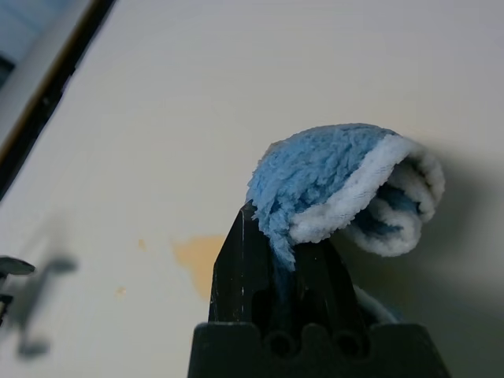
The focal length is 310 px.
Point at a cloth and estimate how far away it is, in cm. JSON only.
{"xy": [361, 180], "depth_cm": 9.1}
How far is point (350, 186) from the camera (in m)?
0.09
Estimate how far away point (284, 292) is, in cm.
8.8
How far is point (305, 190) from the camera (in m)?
0.10
